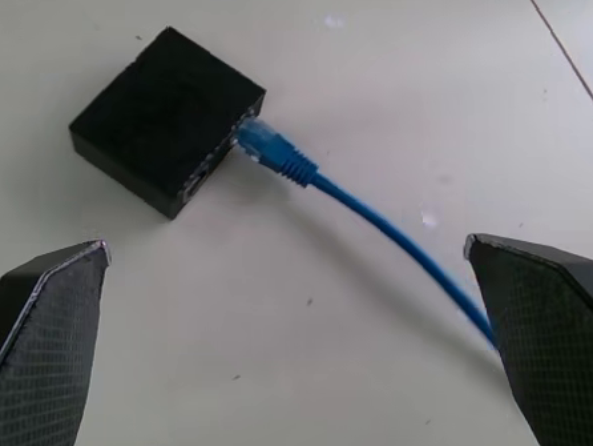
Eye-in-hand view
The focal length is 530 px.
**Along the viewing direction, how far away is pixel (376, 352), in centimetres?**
The depth is 17.9 cm.

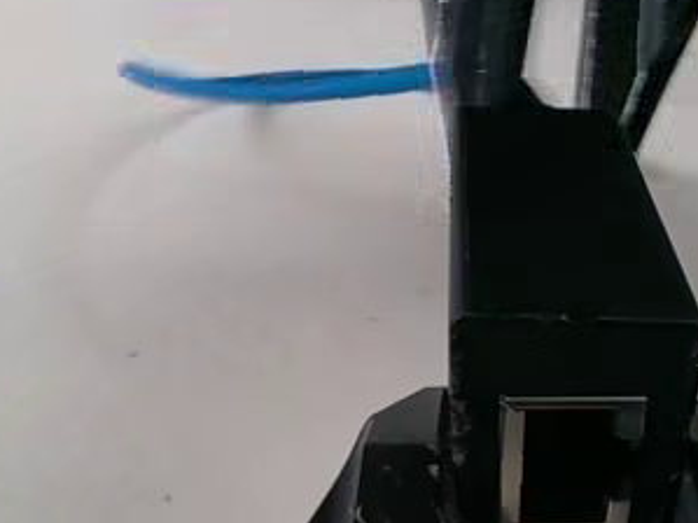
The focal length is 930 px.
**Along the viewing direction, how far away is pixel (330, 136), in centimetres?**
The depth is 33.7 cm.

